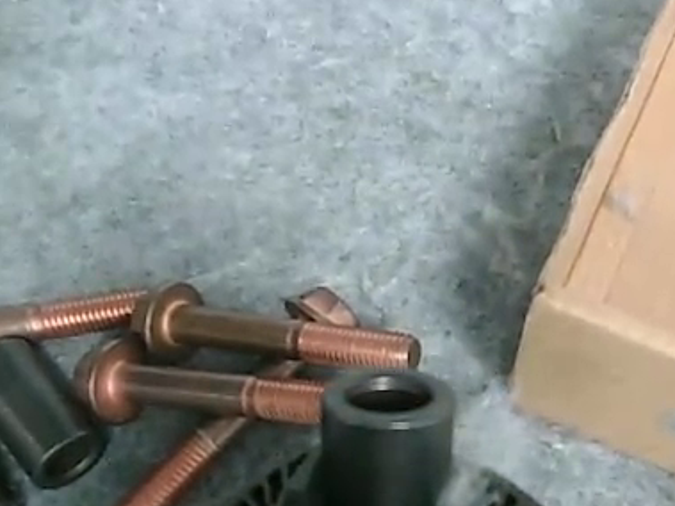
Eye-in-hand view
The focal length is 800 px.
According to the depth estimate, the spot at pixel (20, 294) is 0.223 metres from the camera.
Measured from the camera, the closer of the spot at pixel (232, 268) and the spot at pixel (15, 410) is the spot at pixel (15, 410).
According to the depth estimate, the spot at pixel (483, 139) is 0.239 metres from the camera.
